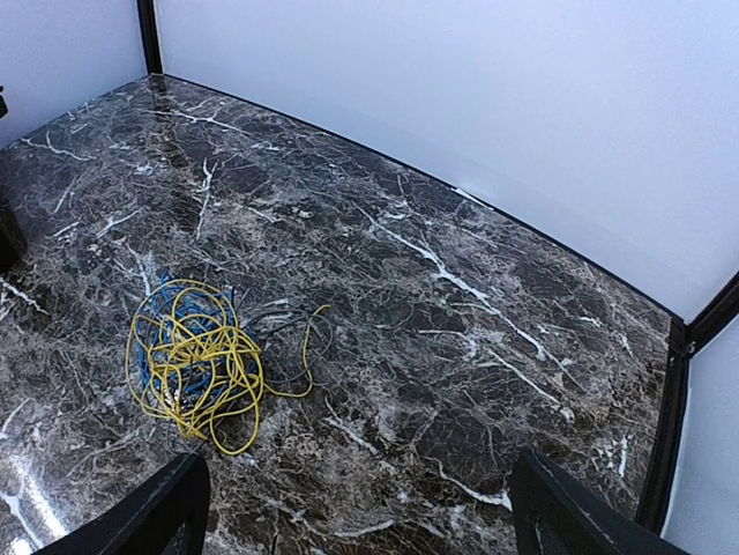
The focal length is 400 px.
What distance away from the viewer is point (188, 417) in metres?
0.28

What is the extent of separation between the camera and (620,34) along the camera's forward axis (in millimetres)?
293

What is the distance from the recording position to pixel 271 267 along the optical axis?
1.284 feet

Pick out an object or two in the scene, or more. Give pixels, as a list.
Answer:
- yellow cable (196, 370)
- blue cable (142, 357)
- black cable (305, 316)

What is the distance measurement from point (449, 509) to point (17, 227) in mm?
605

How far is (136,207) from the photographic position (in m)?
0.44

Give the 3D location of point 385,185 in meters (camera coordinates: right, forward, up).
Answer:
(0.034, 0.502, 0.120)

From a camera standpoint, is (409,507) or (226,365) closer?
(409,507)

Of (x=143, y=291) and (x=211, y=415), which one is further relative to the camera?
(x=143, y=291)

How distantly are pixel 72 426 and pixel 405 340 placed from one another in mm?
304

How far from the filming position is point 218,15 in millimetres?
596

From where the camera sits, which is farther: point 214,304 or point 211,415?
point 214,304

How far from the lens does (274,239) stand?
0.42 m

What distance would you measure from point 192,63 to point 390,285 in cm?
69.5

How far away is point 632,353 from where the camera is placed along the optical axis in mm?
355

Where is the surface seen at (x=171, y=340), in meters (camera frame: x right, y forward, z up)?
(-0.167, 0.323, -0.055)

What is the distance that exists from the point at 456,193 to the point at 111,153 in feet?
1.74

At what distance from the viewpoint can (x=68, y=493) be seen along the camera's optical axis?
219mm
